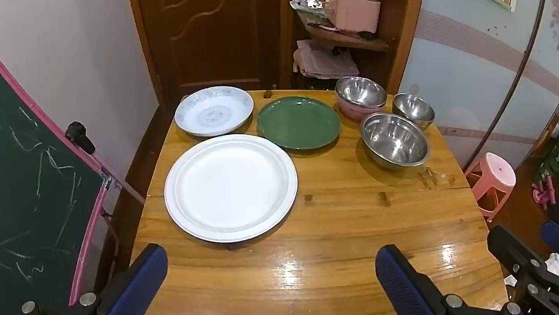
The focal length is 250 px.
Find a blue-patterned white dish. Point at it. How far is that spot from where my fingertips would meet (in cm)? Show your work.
Where the fingertips would meet: at (268, 241), depth ≈ 13.1 cm
Blue-patterned white dish: at (213, 110), depth ≈ 55.9 cm
Forward = object depth − fingertip depth = 55.9 − 13.1 = 42.8 cm
Right of the fingertips ≈ -12.8 cm
Down from the fingertips ≈ -18.8 cm
Distance = √(forward² + right² + down²) = √(42.8² + (-12.8)² + (-18.8)²) = 48.5 cm
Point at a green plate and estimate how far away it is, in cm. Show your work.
Pixel: (298, 122)
Edge pixels: (256, 122), (340, 127)
Apparent size = √((340 − 256)² + (127 − 122)²) = 84 px
Real size ≈ 17.6 cm
Depth = focal length × real size ÷ apparent size = 250 × 17.6 ÷ 84 = 52.4 cm
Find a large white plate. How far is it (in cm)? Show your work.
Pixel: (230, 188)
Edge pixels: (165, 205), (296, 172)
Apparent size = √((296 − 165)² + (205 − 172)²) = 135 px
Real size ≈ 22.8 cm
Depth = focal length × real size ÷ apparent size = 250 × 22.8 ÷ 135 = 42.2 cm
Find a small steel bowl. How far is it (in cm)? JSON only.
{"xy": [413, 110], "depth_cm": 51.3}
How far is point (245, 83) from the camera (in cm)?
154.3
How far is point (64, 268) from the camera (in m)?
0.407
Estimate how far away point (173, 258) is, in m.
0.350
